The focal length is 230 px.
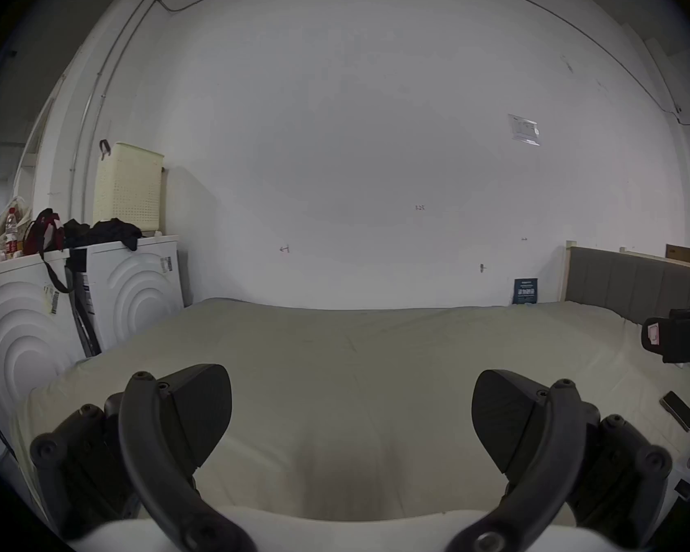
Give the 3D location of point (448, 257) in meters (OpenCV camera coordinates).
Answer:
(0.496, -0.087, 1.039)

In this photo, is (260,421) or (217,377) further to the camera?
(260,421)

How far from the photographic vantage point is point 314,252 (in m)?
1.090

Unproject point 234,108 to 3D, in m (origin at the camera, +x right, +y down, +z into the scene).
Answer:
(-0.637, -0.925, 0.976)

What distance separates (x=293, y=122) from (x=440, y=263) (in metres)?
1.018

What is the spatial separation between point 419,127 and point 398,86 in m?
0.268

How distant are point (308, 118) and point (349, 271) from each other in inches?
31.26

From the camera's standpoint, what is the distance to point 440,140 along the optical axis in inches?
36.73

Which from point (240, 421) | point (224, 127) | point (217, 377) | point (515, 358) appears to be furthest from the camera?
point (224, 127)

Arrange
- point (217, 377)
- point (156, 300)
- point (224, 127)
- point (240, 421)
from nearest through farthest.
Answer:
point (217, 377), point (240, 421), point (156, 300), point (224, 127)

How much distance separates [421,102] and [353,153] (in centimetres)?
45.7

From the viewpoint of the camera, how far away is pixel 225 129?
100.3cm

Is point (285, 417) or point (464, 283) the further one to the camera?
point (464, 283)

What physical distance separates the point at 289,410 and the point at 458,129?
1305 mm

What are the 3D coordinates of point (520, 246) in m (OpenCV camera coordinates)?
(0.932, -0.148, 0.990)

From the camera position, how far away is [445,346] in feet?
2.132

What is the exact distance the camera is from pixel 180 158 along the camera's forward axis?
3.458 ft

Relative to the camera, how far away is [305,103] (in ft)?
3.116

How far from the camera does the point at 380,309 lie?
1111mm

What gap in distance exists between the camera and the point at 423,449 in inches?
11.75

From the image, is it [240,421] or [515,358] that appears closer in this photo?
[240,421]

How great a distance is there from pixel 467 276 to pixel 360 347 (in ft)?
2.328

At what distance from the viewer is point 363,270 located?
1.084 m
